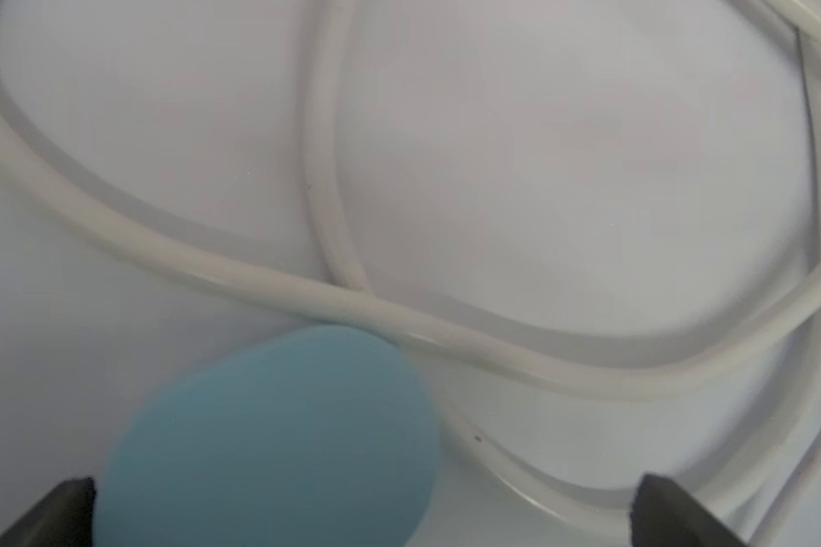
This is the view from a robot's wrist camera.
Vertical end effector aim correction toward the light blue oval case at 266,485 (wrist cam):
up
the light blue oval case at 266,485 left or right of hand:
left
